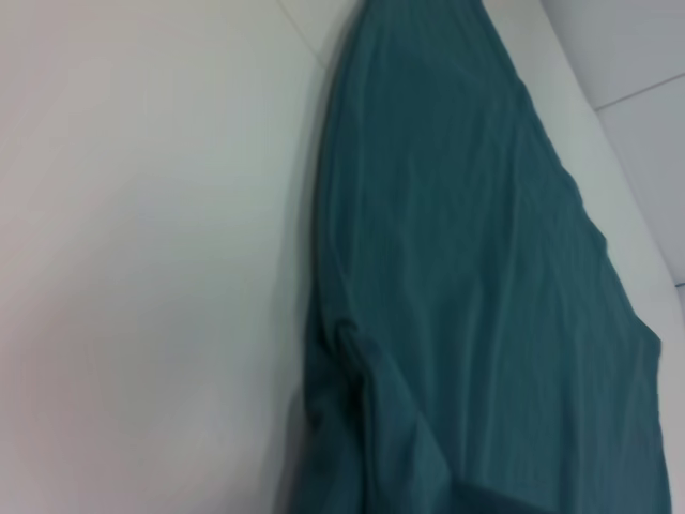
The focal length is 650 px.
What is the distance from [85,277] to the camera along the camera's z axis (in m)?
0.159

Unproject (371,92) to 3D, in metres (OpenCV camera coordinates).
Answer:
(0.018, -0.083, 0.323)

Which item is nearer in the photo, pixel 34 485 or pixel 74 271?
pixel 34 485

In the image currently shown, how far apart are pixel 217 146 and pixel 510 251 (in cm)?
25.8

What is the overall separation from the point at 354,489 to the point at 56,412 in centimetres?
9.9

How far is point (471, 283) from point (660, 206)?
2.476 ft

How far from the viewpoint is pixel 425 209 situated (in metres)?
0.335

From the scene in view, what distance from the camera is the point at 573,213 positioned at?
596mm

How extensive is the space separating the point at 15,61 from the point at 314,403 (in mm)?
130

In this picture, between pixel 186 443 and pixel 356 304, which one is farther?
pixel 356 304

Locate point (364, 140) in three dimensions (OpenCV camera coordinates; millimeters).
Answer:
(13, -56, 300)

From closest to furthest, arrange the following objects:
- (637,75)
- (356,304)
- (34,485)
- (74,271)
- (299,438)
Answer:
(34,485) → (74,271) → (299,438) → (356,304) → (637,75)

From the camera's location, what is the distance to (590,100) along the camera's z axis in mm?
889

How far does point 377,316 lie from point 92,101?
0.134 metres

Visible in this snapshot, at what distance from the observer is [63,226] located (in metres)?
0.159

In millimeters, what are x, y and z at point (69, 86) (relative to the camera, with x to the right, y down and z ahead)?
(-70, -46, 173)

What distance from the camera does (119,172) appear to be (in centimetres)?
17.8

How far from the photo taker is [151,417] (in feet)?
0.535

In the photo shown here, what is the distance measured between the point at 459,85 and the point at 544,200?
0.472 feet

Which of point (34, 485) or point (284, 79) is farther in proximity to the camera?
point (284, 79)

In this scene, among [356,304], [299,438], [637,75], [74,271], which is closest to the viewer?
[74,271]

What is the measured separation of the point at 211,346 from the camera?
18.7cm

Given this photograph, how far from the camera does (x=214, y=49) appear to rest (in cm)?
23.0
